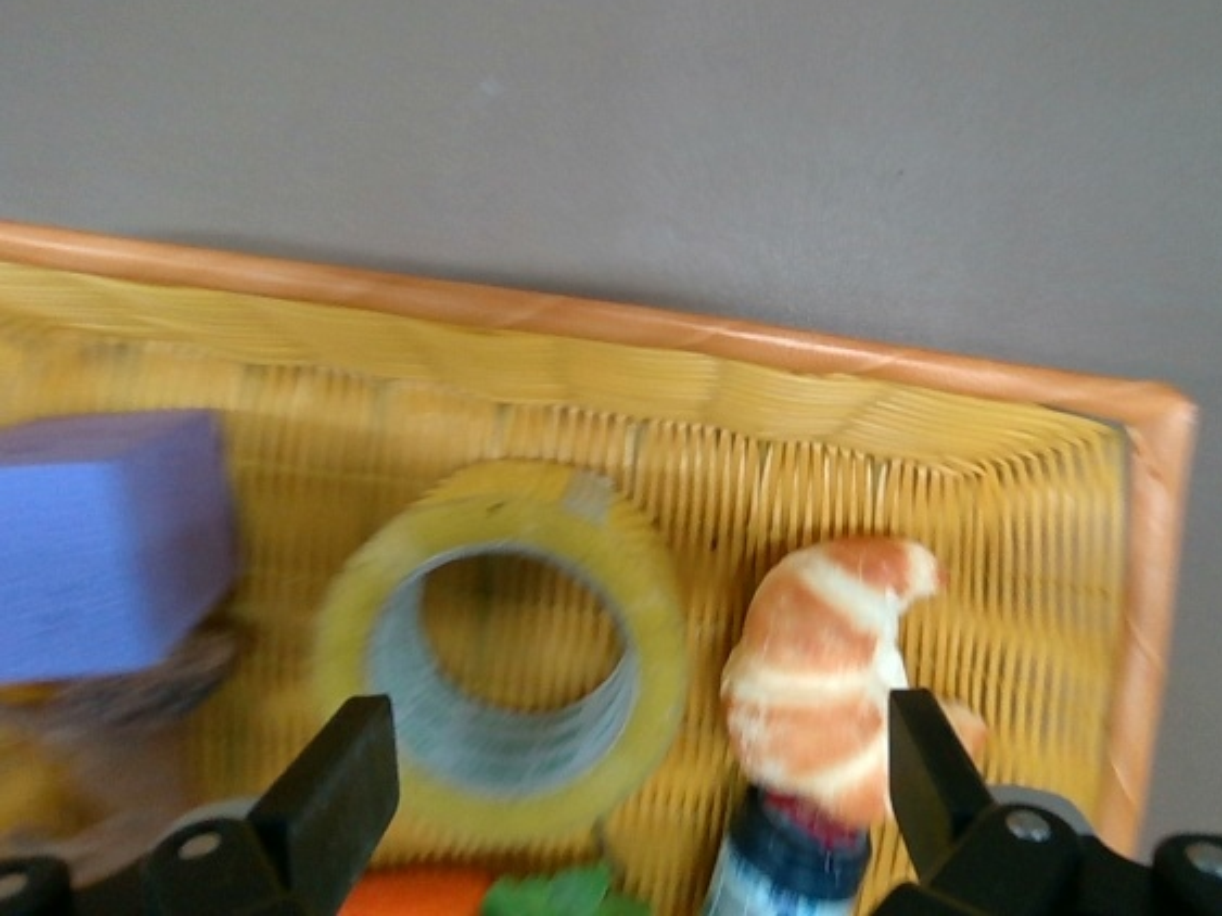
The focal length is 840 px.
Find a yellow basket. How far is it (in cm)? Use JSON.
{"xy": [359, 385], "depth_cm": 27.7}
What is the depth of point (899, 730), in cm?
13.8
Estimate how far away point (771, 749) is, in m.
0.261
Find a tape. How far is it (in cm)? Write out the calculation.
Pixel: (489, 773)
Edges: (407, 511), (622, 798)
Span in the image = √((622 - 407)² + (798 - 511)²) = 359 px
Real span ≈ 10.9 cm
Depth = focal length · real span / span in the image = 840 · 10.9 / 359 = 25.5 cm
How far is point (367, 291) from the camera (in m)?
0.213
